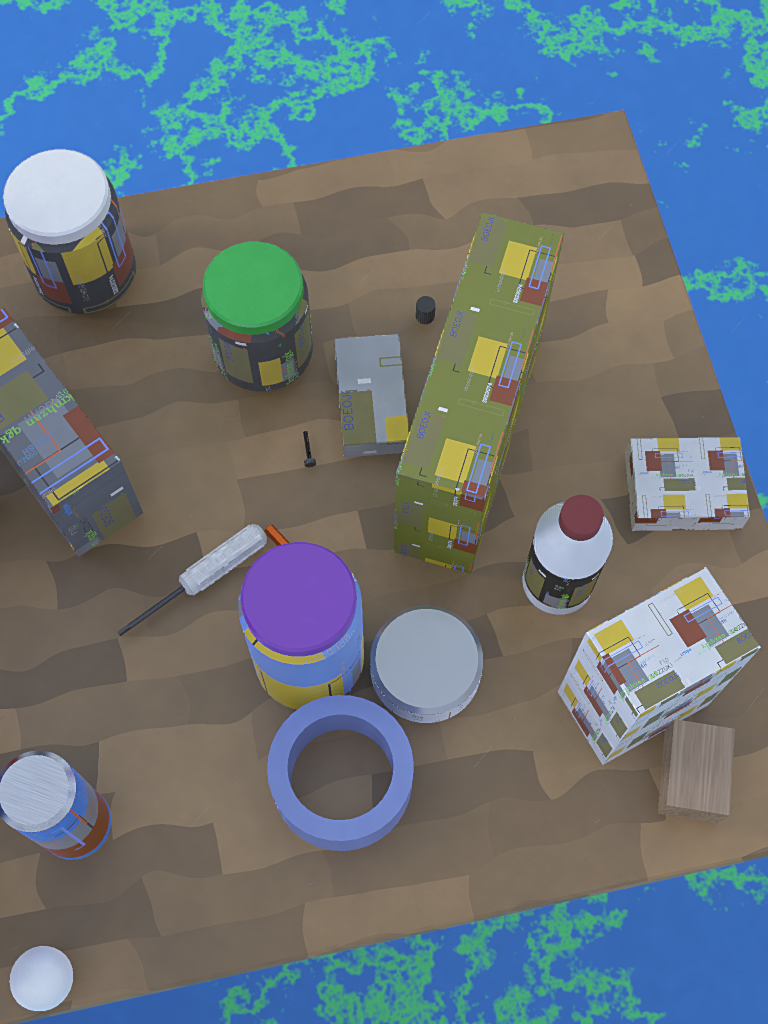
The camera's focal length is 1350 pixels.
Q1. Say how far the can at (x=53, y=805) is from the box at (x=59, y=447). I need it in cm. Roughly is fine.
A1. 27cm

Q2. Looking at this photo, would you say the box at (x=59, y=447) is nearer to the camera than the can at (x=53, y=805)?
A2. no

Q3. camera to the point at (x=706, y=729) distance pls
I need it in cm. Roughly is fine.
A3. 99cm

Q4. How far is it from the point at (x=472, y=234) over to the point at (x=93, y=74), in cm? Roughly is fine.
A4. 120cm

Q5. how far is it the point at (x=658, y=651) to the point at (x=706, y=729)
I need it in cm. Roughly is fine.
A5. 14cm

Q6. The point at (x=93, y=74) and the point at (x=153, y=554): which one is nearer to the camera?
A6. the point at (x=153, y=554)

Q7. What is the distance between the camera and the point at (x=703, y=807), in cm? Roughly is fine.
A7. 97cm

